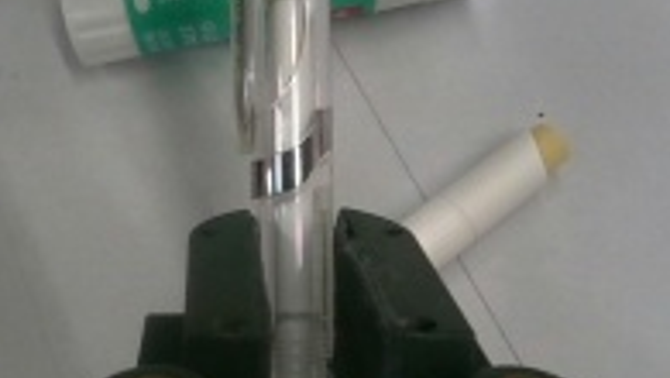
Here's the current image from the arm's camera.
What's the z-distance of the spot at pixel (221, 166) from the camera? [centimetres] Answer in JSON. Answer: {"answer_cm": 17.7}
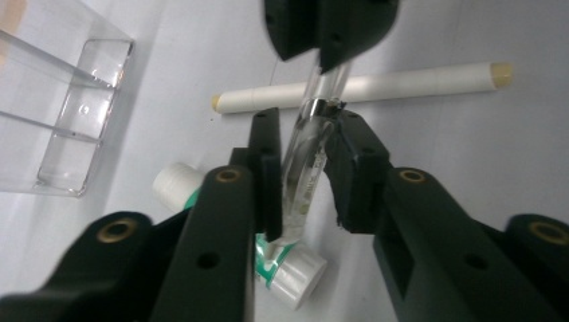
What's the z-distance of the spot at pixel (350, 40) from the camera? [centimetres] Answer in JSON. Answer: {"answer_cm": 7.0}
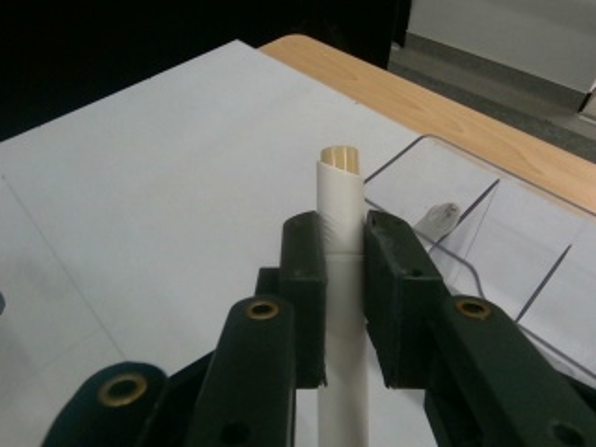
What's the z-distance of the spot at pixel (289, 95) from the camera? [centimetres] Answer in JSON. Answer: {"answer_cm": 41.8}
